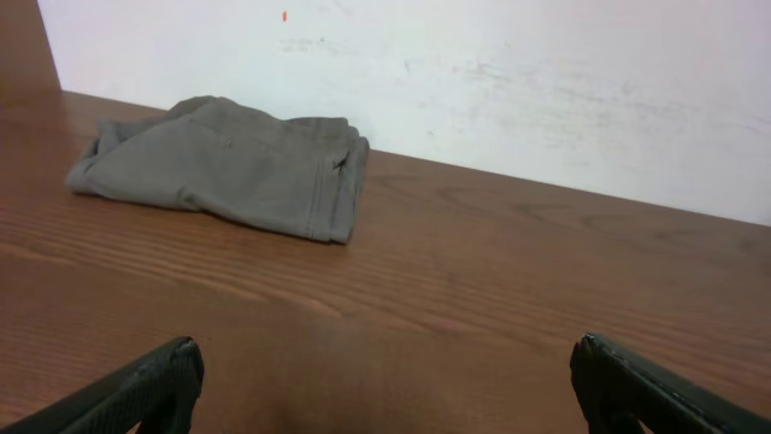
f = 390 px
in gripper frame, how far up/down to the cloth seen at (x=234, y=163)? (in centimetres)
6.4 centimetres down.
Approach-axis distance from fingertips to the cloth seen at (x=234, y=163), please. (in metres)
0.342 metres.
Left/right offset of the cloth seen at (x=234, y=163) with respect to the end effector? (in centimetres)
17.1 centimetres to the left.
